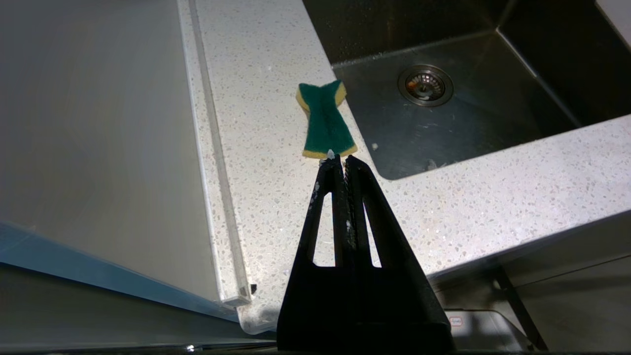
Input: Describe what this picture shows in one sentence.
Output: A black gripper points at a green and yellow sponge lying on a speckled pale countertop beside a metal sink.
Input: depth from camera for the green-and-yellow sponge at (x=325, y=121)
Output: around 32.3 centimetres
Input: quick q: the surface at (x=307, y=88) under 16 centimetres from the cam? (yes/no)
Output: no
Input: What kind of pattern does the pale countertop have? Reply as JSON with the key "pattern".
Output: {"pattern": "speckled"}
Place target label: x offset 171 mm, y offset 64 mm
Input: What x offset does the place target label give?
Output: The label gives an x offset of 171 mm.
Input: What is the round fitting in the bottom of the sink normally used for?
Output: It lets water drain out of the sink.
Input: What's the distance between the surface at (x=307, y=88) and the green-and-yellow sponge at (x=325, y=121)?
Output: around 5.2 centimetres
Input: Could you estimate how far the surface at (x=302, y=119) is from the camera?
Output: around 34.6 centimetres
